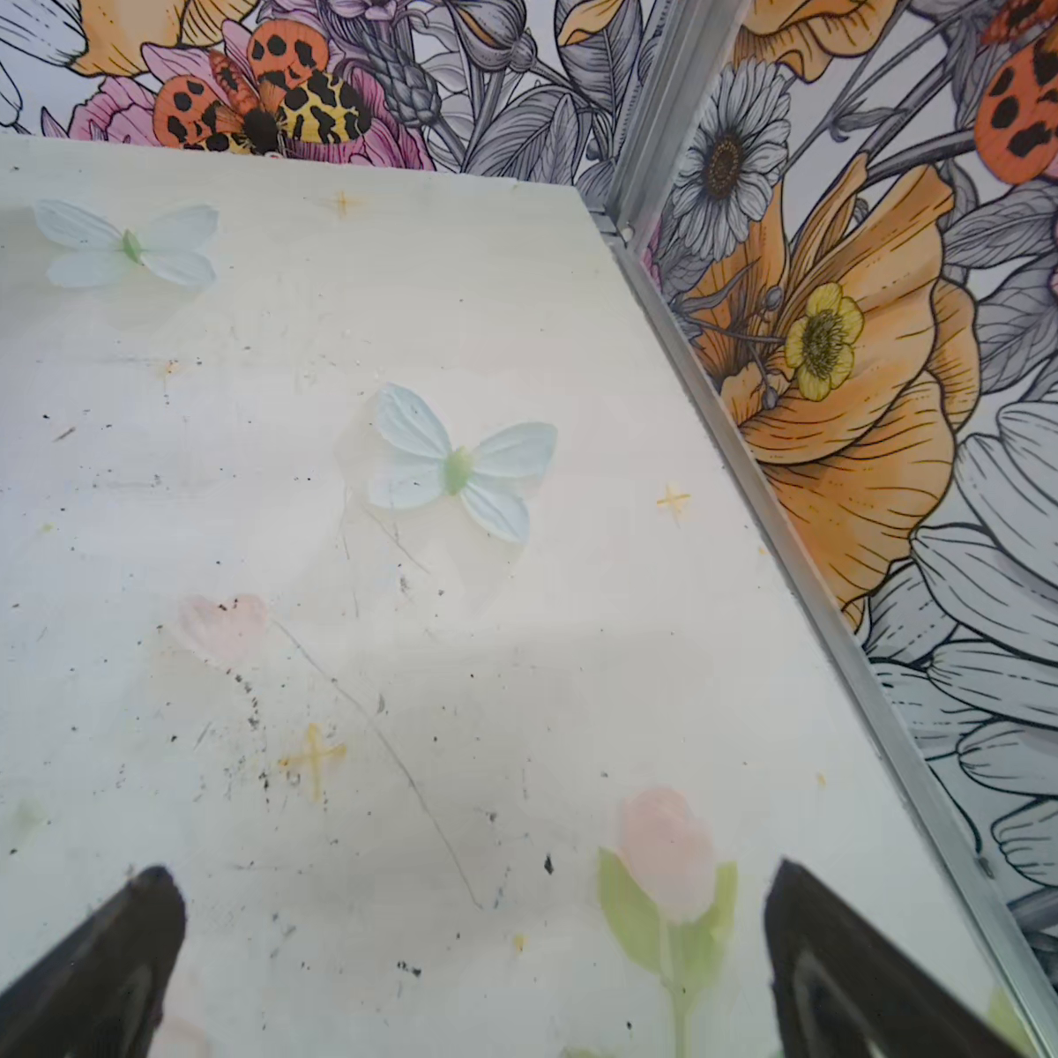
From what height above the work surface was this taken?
23.6 cm

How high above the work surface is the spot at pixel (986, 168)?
14.6 cm

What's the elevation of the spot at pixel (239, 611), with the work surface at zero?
0.0 cm

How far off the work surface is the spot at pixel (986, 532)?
4.9 cm

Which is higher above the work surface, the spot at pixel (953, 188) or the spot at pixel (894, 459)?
the spot at pixel (953, 188)

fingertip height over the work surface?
13.1 cm

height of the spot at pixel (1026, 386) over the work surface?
10.0 cm

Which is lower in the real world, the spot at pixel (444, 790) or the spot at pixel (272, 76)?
the spot at pixel (444, 790)

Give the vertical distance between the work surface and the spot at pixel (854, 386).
3.9 cm

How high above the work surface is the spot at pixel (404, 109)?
3.0 cm

